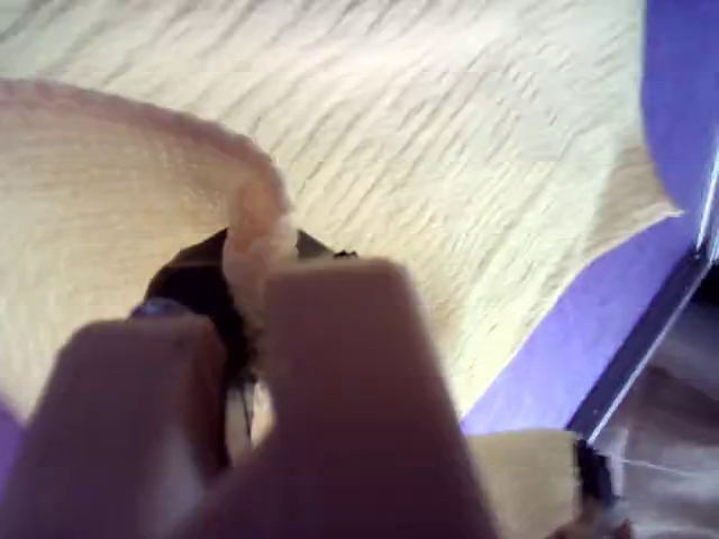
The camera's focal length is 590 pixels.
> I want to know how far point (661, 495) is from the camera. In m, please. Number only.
0.777
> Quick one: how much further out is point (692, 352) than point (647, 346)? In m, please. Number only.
0.172
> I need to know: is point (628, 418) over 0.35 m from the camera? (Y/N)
Y
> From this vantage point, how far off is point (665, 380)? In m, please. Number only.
0.769
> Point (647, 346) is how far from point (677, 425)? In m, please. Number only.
0.240
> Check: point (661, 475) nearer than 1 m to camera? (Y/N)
Y
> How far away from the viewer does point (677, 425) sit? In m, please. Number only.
0.736
